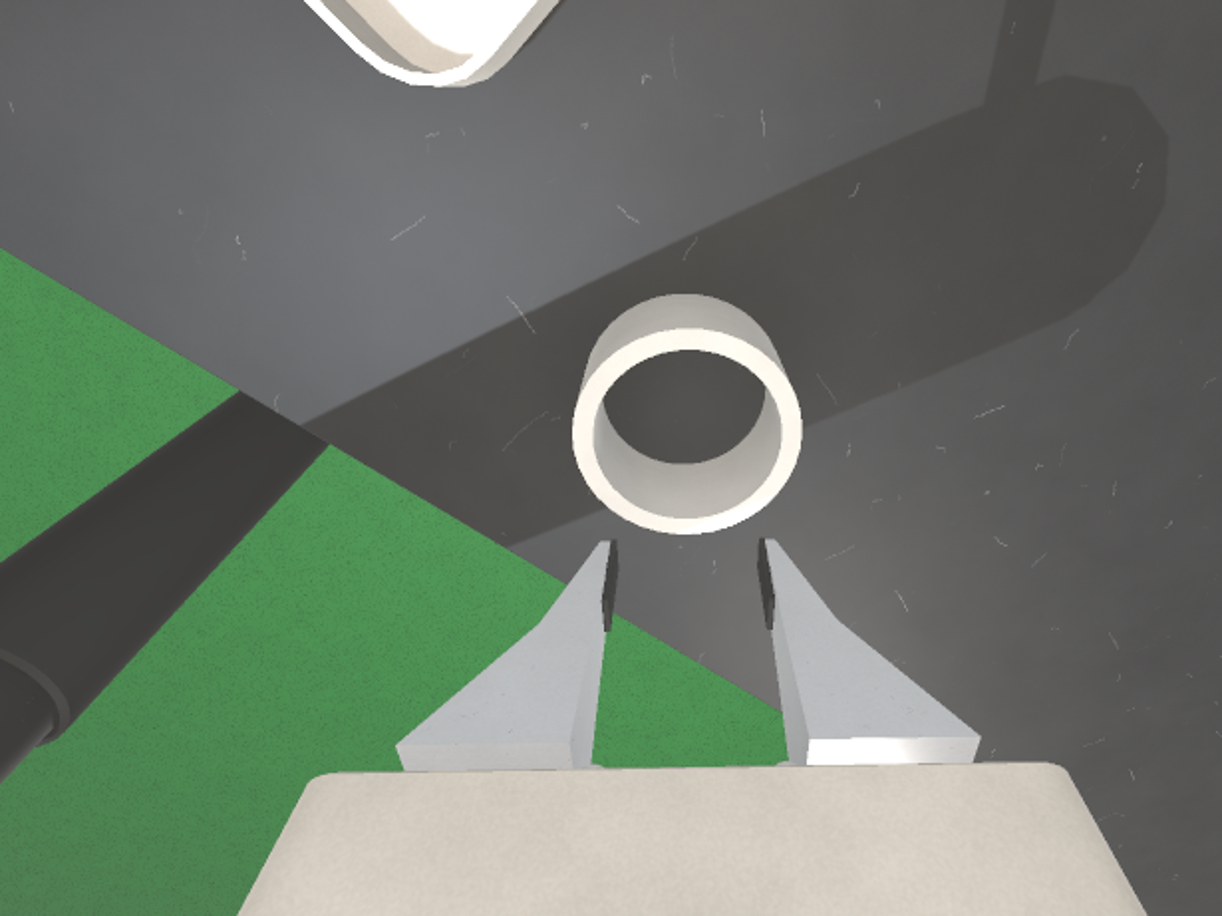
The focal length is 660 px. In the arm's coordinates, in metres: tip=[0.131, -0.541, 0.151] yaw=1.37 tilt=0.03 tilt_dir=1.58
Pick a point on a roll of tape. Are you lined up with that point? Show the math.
Roll of tape: pixel (694, 483)
Going straight down, the gripper lands at: (677, 381)
Error right in the picture ≈ 0.007 m
Error up in the picture ≈ -0.044 m
Picture right, in the arm's axes = (cos(yaw), sin(yaw)) = (cos(1.37), sin(1.37)) = (0.199, 0.980)
Picture up, in the arm's axes = (-sin(yaw), cos(yaw)) = (-0.980, 0.199)
Move = error right · picture right + error up · picture up = 0.007 · (0.199, 0.980) + (-0.044) · (-0.980, 0.199) = (0.045, -0.002) m
New position = tip + move = (0.131, -0.541) + (0.045, -0.002) = (0.176, -0.543) m
Length of the move = √(0.045² + (-0.002)²) = 0.045 m
Lined up (within 0.02 m)? 0.045 ≥ 0.02, so no
